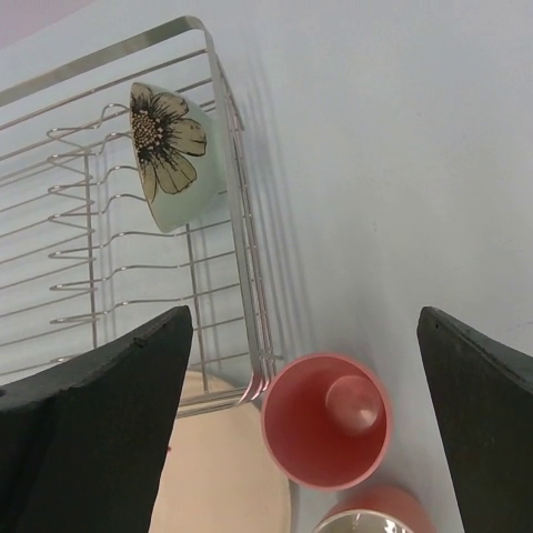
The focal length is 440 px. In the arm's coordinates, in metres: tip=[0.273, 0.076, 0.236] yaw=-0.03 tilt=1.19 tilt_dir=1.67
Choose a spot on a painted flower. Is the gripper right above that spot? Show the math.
Painted flower: pixel (169, 150)
Where the gripper would land: (386, 350)
Gap right in the picture ≈ -0.127 m
Gap up in the picture ≈ 0.133 m
Picture right, in the arm's axes = (cos(yaw), sin(yaw)) = (cos(-0.03), sin(-0.03)) = (1.000, -0.030)
Picture up, in the arm's axes = (-sin(yaw), cos(yaw)) = (0.030, 1.000)
Move = gap right * picture right + gap up * picture up = -0.127 * (1.000, -0.030) + 0.133 * (0.030, 1.000) = (-0.123, 0.137) m
New position = tip + move = (0.273, 0.076) + (-0.123, 0.137) = (0.150, 0.213) m
Distance to move = sqrt((-0.123)^2 + 0.137^2) = 0.184 m
Lined up (within 0.02 m)? 0.184 >= 0.02, so no
